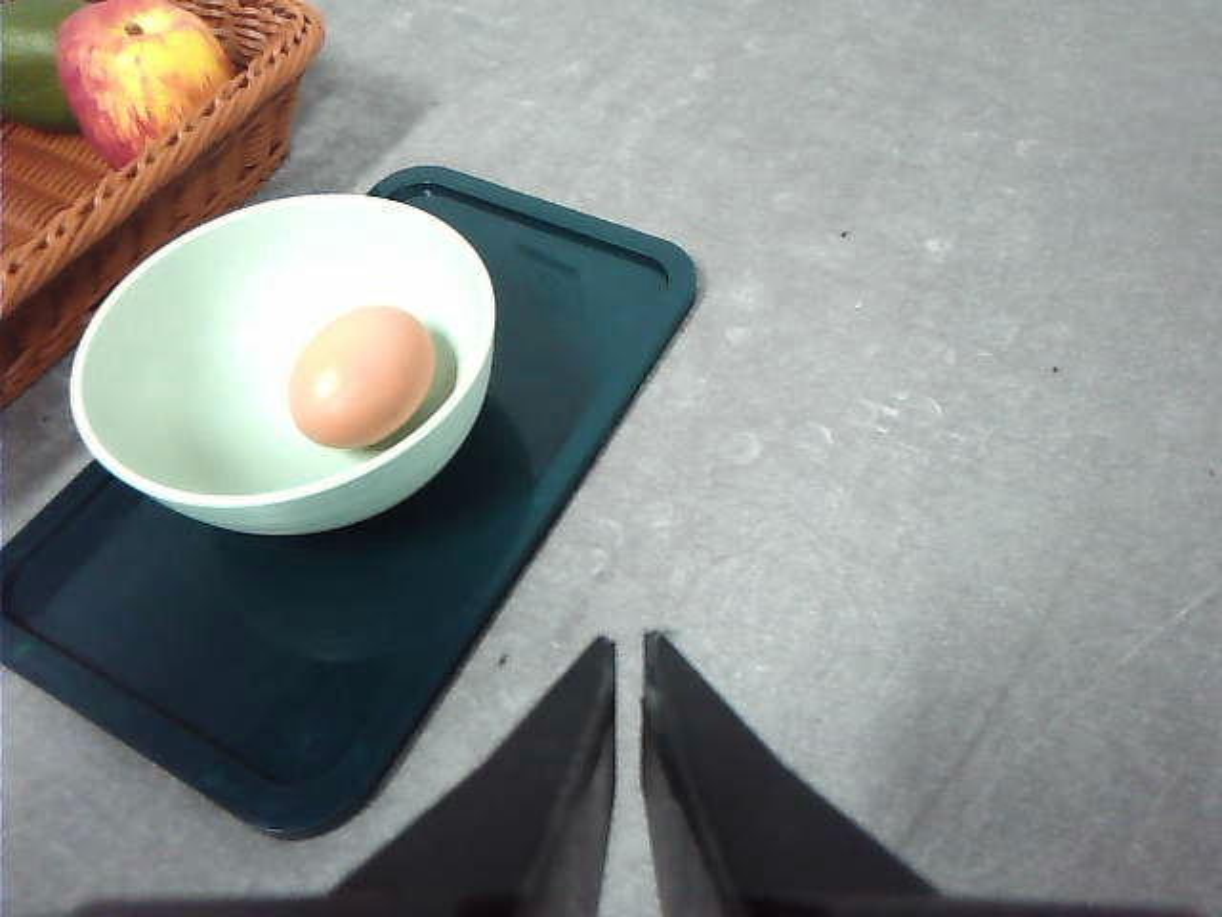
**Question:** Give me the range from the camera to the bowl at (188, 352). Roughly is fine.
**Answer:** about 31 centimeters

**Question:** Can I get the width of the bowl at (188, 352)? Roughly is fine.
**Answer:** about 13 centimeters

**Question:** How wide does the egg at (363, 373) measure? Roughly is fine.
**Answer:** about 5 centimeters

